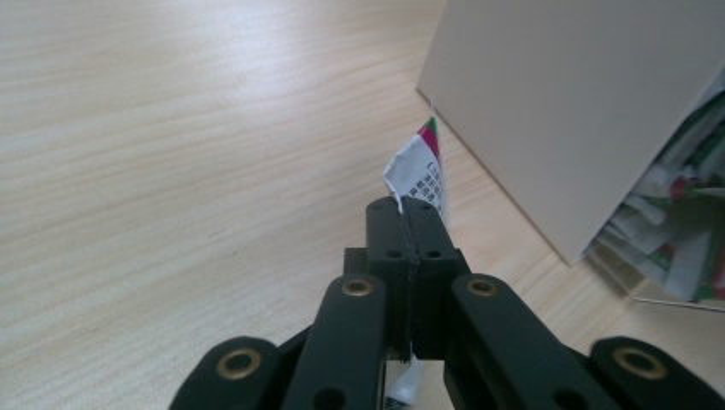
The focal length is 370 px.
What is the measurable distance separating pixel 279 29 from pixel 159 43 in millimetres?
65

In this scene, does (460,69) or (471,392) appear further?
(460,69)

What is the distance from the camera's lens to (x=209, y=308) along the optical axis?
0.127 meters

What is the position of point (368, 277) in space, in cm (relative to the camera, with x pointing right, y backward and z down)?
(0.1, -7.6, 1.5)

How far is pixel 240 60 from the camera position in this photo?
0.647ft

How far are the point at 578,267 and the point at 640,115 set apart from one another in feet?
0.243

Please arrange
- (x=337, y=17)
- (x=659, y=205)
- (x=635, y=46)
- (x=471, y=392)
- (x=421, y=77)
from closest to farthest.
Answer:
1. (x=471, y=392)
2. (x=635, y=46)
3. (x=659, y=205)
4. (x=421, y=77)
5. (x=337, y=17)

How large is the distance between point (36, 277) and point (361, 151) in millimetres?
132

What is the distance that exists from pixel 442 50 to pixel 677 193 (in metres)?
0.117

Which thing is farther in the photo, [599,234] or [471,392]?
[599,234]

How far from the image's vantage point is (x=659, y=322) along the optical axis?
160 mm

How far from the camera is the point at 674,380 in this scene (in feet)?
0.167

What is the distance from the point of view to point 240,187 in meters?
0.156

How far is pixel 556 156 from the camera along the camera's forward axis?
0.152 metres

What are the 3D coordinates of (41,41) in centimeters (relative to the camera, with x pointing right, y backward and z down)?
(-15.3, -17.6, -7.8)

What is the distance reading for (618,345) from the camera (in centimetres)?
5.7

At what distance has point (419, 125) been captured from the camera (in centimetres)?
19.8
